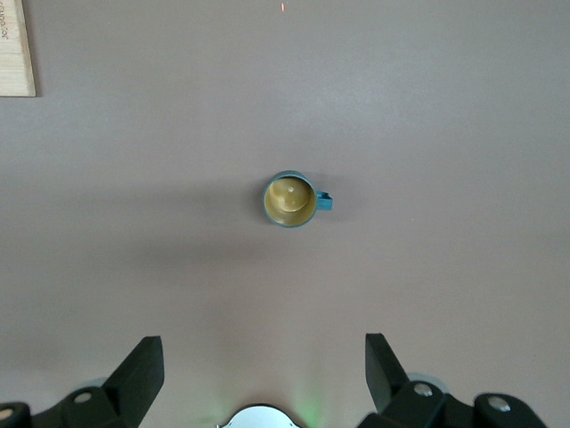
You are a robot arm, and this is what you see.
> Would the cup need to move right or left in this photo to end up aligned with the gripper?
left
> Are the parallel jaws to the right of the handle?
no
